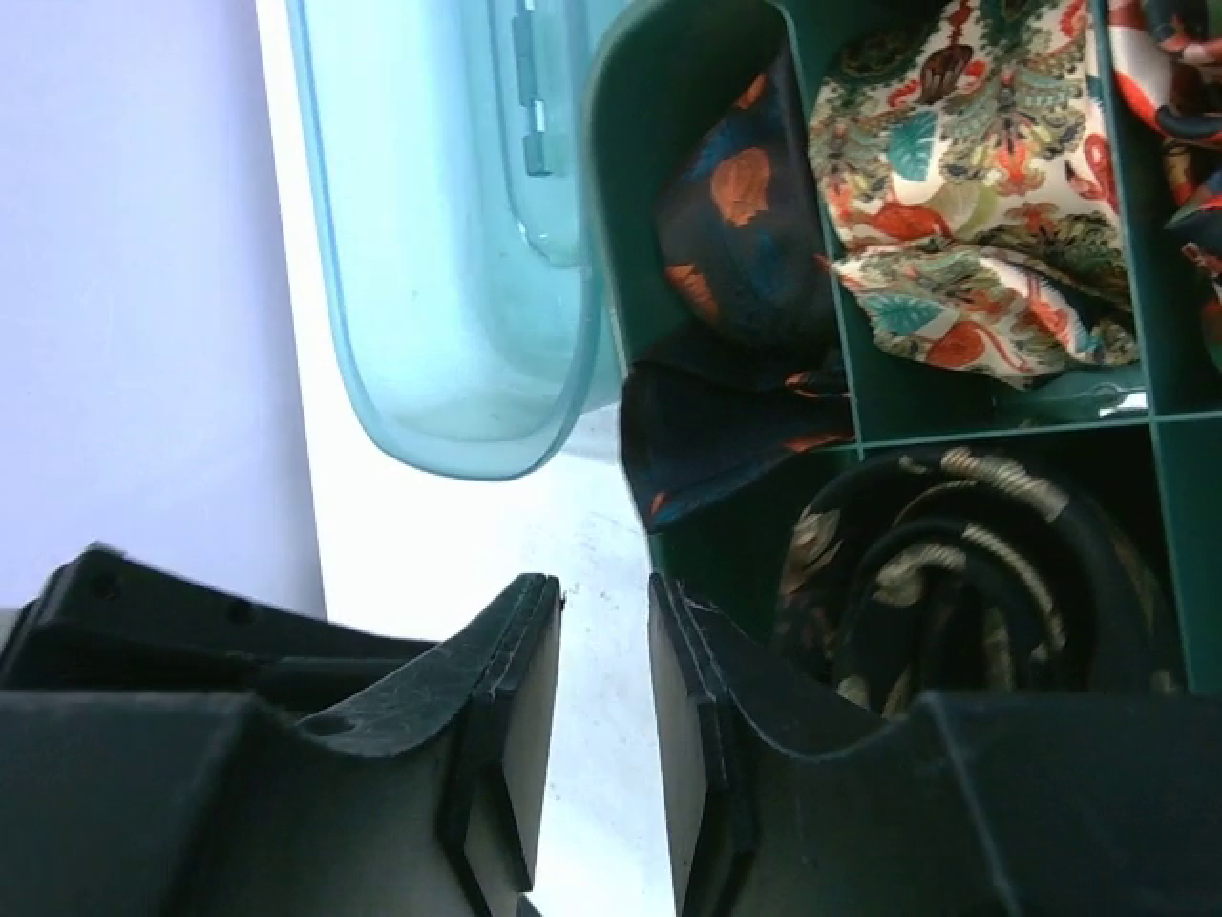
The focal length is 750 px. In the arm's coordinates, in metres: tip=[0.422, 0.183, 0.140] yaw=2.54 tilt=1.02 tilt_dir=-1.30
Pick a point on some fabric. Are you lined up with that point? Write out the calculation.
Fabric: at (957, 568)
Where the gripper would land if lowered straight down: (746, 502)
Error right in the picture: about 0.054 m
Error up in the picture: about 0.004 m
Picture right, in the arm's axes = (cos(yaw), sin(yaw)) = (cos(2.54), sin(2.54)) = (-0.824, 0.566)
Picture up, in the arm's axes = (-sin(yaw), cos(yaw)) = (-0.566, -0.824)
Move = error right * picture right + error up * picture up = 0.054 * (-0.824, 0.566) + 0.004 * (-0.566, -0.824) = (-0.047, 0.027) m
New position = tip + move = (0.422, 0.183) + (-0.047, 0.027) = (0.375, 0.210) m
Length of the move = sqrt((-0.047)^2 + 0.027^2) = 0.054 m
Lined up (within 0.02 m)? 0.054 >= 0.02, so no
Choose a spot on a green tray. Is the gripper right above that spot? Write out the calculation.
Green tray: at (673, 65)
Where the gripper would land if lowered straight down: (746, 502)
Error right in the picture: about -0.055 m
Error up in the picture: about 0.105 m
Picture right, in the arm's axes = (cos(yaw), sin(yaw)) = (cos(2.54), sin(2.54)) = (-0.824, 0.566)
Picture up, in the arm's axes = (-sin(yaw), cos(yaw)) = (-0.566, -0.824)
Move = error right * picture right + error up * picture up = -0.055 * (-0.824, 0.566) + 0.105 * (-0.566, -0.824) = (-0.014, -0.118) m
New position = tip + move = (0.422, 0.183) + (-0.014, -0.118) = (0.408, 0.065) m
Length of the move = sqrt((-0.014)^2 + (-0.118)^2) = 0.119 m
Lined up (within 0.02 m)? 0.119 >= 0.02, so no
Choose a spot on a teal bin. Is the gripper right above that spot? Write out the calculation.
Teal bin: at (440, 106)
Where the gripper would land if lowered straight down: (746, 502)
Error right in the picture: about -0.311 m
Error up in the picture: about 0.132 m
Picture right, in the arm's axes = (cos(yaw), sin(yaw)) = (cos(2.54), sin(2.54)) = (-0.824, 0.566)
Picture up, in the arm's axes = (-sin(yaw), cos(yaw)) = (-0.566, -0.824)
Move = error right * picture right + error up * picture up = -0.311 * (-0.824, 0.566) + 0.132 * (-0.566, -0.824) = (0.182, -0.285) m
New position = tip + move = (0.422, 0.183) + (0.182, -0.285) = (0.604, -0.102) m
Length of the move = sqrt(0.182^2 + (-0.285)^2) = 0.338 m
Lined up (within 0.02 m)? 0.338 >= 0.02, so no
